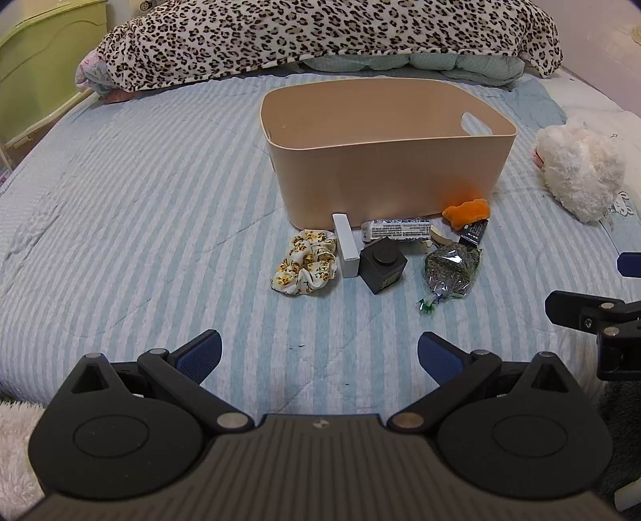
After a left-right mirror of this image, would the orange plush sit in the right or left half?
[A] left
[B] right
[A]
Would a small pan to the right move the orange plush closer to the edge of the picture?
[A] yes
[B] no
[B]
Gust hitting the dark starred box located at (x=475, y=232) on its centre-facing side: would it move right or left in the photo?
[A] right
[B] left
[A]
